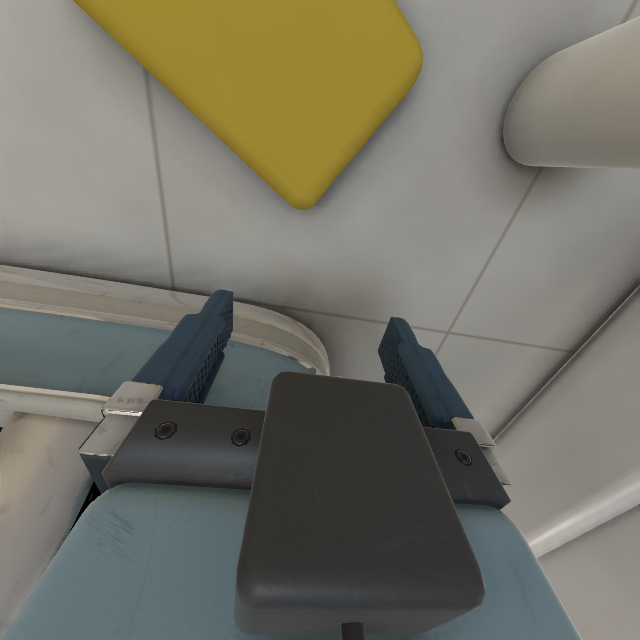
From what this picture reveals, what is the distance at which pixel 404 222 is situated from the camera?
24.0cm

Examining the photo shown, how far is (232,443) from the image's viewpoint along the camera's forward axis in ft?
0.20

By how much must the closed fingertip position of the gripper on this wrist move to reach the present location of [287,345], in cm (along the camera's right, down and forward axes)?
(-2.4, 2.1, 7.3)

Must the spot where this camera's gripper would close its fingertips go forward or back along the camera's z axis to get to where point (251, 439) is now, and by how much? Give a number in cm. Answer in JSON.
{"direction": "back", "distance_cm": 9.5}

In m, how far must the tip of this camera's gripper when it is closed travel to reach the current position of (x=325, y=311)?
0.13

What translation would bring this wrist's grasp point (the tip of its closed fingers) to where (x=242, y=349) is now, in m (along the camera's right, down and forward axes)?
(-0.058, 0.022, 0.047)

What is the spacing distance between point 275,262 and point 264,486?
24.1 cm

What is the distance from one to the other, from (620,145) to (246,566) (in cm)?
22.5

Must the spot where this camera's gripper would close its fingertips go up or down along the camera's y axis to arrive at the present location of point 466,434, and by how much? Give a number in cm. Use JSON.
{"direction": "down", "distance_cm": 3.3}

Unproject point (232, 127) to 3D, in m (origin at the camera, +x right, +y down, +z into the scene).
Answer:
(-0.059, -0.131, 0.171)

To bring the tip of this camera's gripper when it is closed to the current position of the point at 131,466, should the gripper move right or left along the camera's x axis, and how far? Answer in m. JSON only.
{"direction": "left", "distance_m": 0.034}

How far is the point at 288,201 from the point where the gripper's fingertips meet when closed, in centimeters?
10.9

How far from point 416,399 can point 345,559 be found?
9.3 centimetres

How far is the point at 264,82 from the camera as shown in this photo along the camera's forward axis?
0.523 feet

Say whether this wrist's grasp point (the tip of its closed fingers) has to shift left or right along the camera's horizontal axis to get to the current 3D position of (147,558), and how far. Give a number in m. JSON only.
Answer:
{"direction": "left", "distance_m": 0.023}

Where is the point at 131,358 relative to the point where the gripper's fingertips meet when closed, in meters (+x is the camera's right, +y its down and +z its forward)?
(-0.123, 0.024, 0.014)

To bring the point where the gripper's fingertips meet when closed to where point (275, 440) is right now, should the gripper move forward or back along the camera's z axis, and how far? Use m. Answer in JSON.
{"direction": "back", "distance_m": 0.117}

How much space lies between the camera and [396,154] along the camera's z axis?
0.692 ft

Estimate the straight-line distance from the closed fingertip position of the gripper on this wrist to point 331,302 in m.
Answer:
0.13

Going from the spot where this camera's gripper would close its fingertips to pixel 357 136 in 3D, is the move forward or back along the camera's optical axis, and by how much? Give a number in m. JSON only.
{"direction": "forward", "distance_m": 0.019}
